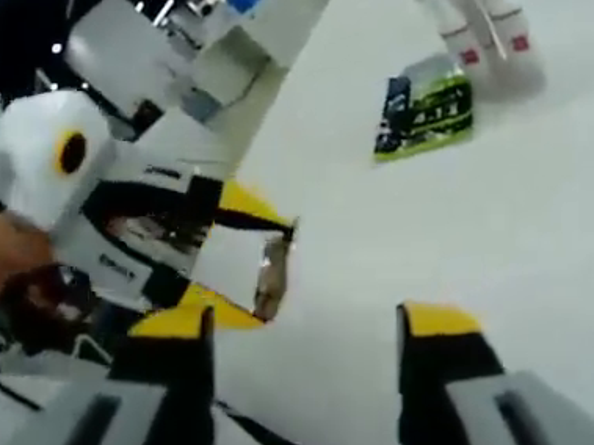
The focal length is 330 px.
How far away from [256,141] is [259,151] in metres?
0.044

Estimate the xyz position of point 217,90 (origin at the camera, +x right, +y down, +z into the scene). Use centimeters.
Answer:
(-93.1, -149.0, 346.2)

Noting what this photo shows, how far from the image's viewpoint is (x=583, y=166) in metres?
0.166

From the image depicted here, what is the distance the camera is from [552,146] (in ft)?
0.631

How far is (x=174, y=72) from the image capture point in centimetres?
386.3

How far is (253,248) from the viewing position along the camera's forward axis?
42.5 centimetres

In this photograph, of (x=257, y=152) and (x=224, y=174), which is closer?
(x=257, y=152)

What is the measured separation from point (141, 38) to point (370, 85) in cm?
451.2

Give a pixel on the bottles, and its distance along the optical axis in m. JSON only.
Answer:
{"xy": [478, 2], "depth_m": 0.191}

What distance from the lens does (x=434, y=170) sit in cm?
27.5

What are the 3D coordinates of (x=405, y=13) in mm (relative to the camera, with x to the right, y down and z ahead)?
(190, -355, 461)

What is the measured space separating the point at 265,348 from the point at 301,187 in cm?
20.6

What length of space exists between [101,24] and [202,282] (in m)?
4.660

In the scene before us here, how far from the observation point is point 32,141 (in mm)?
112

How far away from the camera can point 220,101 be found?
357.5cm

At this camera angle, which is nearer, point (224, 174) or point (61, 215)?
point (61, 215)

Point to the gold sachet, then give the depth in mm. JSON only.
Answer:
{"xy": [270, 289], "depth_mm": 192}

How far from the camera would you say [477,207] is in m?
0.227

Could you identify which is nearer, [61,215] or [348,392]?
[61,215]
